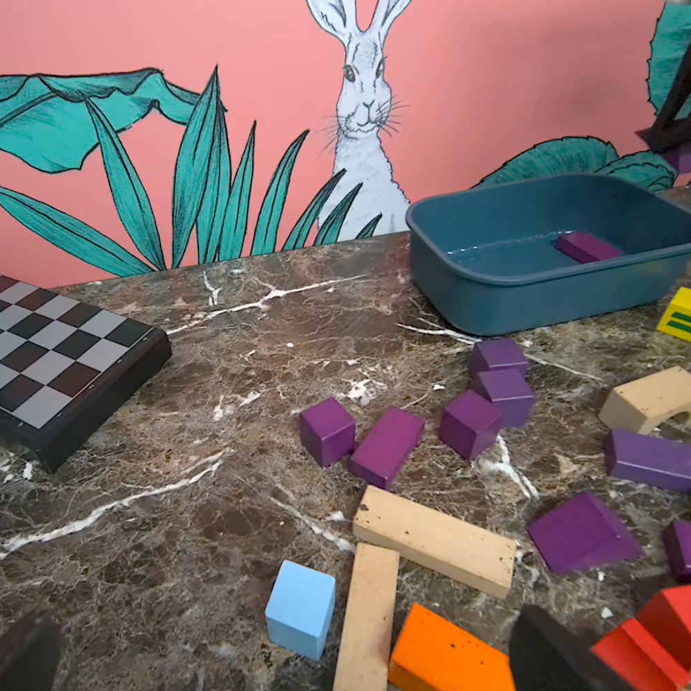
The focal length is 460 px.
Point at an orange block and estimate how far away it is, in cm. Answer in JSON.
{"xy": [446, 668], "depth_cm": 20.8}
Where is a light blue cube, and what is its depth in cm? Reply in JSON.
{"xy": [300, 611], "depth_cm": 23.0}
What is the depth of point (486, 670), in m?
0.206
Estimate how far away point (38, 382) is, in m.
0.374
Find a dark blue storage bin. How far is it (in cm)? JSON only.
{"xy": [483, 238], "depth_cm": 51.7}
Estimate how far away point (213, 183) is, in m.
0.545
